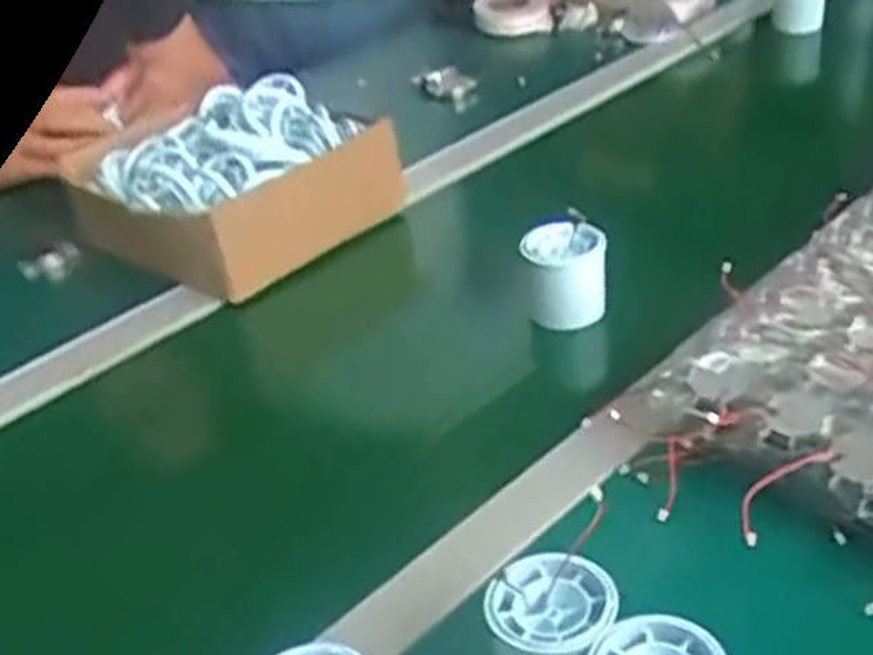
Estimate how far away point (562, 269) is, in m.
0.695
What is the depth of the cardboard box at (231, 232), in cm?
83.8
